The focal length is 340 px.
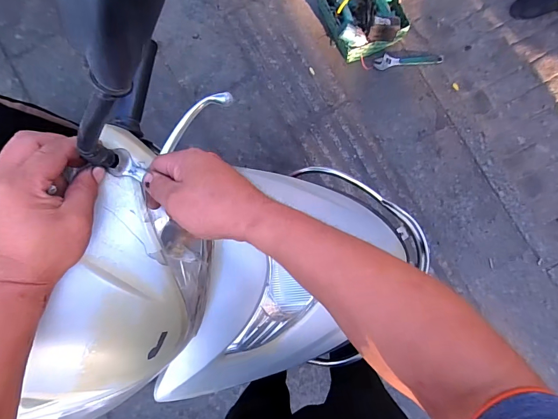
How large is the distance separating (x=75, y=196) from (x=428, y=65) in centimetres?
160.4

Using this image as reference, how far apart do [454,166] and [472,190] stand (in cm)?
13.1

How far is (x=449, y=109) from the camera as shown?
4.994 feet

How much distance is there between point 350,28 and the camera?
1356mm

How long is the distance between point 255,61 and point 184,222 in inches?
54.84

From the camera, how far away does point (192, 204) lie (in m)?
0.301

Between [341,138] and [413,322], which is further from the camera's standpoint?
[341,138]

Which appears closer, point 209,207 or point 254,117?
point 209,207

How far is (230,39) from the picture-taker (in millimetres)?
1549

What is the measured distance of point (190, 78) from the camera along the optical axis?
1529 millimetres

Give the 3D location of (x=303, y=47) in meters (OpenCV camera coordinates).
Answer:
(0.111, -0.725, 1.535)

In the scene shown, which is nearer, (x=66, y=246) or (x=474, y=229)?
(x=66, y=246)

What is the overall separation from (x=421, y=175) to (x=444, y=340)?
4.361 feet

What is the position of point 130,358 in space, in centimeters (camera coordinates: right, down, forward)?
(-17.8, 17.9, 41.2)

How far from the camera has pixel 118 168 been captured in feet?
1.197

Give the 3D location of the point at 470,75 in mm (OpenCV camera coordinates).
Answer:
(854, -596, 1531)

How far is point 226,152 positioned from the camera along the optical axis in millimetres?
1486

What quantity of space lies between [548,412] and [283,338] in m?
0.444

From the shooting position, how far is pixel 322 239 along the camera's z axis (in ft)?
0.968

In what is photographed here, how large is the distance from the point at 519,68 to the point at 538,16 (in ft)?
0.760

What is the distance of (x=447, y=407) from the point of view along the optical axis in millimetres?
277
